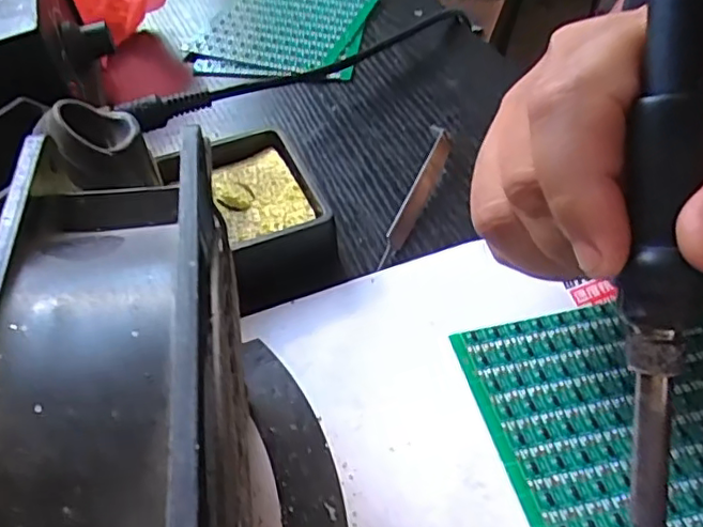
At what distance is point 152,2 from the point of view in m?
0.389

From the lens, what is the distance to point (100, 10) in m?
0.371

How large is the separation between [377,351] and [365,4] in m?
0.254

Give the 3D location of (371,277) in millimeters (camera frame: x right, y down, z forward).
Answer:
(8, 6, 260)

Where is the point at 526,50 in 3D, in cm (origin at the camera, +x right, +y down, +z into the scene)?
(33.4, -41.0, 124.7)

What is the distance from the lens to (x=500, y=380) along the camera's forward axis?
23.1cm

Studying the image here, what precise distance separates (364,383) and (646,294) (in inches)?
4.13

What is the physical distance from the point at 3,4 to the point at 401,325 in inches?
7.88

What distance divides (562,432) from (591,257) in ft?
0.267

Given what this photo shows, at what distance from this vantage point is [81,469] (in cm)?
9.3

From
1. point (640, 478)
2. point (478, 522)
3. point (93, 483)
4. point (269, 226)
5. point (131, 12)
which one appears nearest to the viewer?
point (93, 483)

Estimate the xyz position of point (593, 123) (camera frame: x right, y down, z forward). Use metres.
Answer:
(0.057, -0.033, 0.156)

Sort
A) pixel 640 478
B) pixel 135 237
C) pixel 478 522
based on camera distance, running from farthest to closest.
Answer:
pixel 478 522, pixel 640 478, pixel 135 237

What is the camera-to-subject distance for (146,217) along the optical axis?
0.143 meters

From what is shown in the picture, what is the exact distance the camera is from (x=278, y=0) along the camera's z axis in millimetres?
406

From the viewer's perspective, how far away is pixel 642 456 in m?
0.172

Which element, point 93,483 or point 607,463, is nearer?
point 93,483

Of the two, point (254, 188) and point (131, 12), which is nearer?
point (254, 188)

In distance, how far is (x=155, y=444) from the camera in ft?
0.311

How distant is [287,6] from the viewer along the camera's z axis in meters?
0.400

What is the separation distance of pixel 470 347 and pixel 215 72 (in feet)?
0.741

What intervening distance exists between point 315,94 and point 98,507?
0.285 m

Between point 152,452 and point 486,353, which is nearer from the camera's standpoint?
point 152,452
